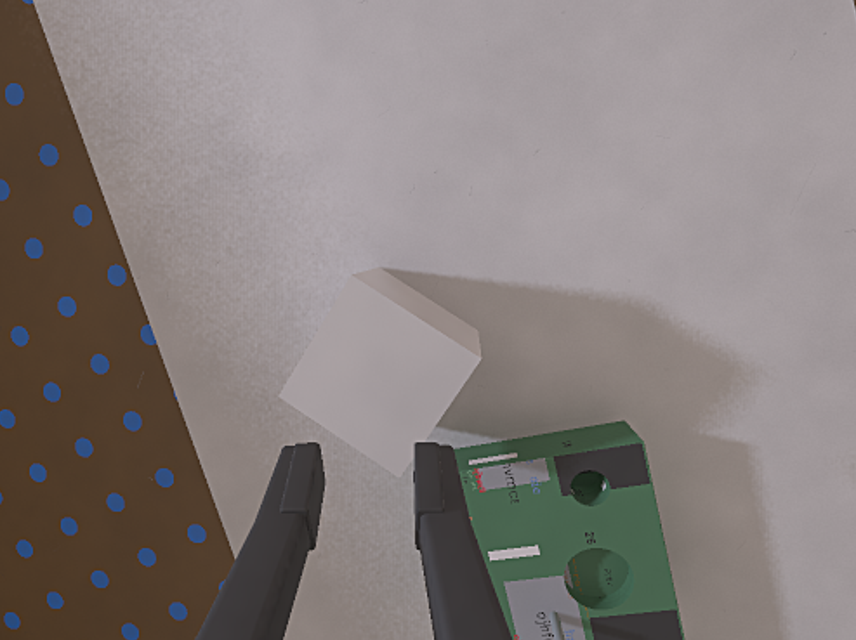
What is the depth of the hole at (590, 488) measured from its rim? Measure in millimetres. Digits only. 16
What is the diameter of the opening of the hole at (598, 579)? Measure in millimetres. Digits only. 28
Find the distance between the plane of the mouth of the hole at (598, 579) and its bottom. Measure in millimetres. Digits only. 7
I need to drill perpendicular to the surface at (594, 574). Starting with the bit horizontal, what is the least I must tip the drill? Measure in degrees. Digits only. 90
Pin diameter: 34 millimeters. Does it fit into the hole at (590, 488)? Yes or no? no
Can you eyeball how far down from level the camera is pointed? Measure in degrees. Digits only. 80
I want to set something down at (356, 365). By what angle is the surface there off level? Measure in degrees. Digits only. 0
